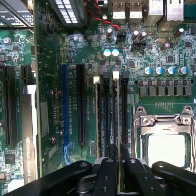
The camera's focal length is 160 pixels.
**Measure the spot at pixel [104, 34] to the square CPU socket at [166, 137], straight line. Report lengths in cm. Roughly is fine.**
about 14 cm

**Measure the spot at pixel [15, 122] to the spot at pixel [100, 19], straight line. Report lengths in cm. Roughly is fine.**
about 15 cm

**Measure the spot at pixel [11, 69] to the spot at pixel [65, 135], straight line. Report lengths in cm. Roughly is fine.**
about 10 cm

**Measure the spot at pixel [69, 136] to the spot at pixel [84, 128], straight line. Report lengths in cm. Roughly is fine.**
about 2 cm

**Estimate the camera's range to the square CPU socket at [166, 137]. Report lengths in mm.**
about 179 mm

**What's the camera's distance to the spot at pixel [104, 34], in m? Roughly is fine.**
about 0.18 m

